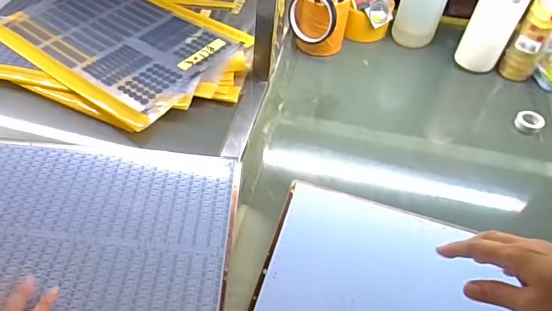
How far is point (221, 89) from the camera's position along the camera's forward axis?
715 mm

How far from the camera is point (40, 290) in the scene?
48.0 cm

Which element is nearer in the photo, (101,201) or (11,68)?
(101,201)

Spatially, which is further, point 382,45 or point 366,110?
point 366,110

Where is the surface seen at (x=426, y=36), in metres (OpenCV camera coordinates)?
(0.257, -0.208, 0.827)

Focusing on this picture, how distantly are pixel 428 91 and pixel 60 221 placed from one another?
68.0 cm

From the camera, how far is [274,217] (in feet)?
1.94

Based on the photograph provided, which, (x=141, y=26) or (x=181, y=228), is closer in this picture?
(x=181, y=228)

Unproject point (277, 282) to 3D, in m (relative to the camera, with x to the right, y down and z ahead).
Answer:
(-0.001, 0.145, 0.529)

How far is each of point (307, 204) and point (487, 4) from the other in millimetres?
437

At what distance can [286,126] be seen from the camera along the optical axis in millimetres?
695

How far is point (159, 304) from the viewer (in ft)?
1.61

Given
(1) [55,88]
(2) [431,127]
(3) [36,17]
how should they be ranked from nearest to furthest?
(1) [55,88] → (3) [36,17] → (2) [431,127]

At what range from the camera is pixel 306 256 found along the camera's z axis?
0.56 m

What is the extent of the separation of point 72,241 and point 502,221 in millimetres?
533

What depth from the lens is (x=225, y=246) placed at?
54.7 cm

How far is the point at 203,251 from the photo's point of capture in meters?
0.54

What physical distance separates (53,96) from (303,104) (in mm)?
398

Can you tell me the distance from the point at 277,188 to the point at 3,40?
21.86 inches

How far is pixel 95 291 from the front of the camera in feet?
1.61

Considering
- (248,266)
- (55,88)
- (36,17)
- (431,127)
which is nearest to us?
(248,266)

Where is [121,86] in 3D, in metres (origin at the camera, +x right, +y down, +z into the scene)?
(-0.249, -0.111, 0.700)

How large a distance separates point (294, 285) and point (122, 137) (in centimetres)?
33.5
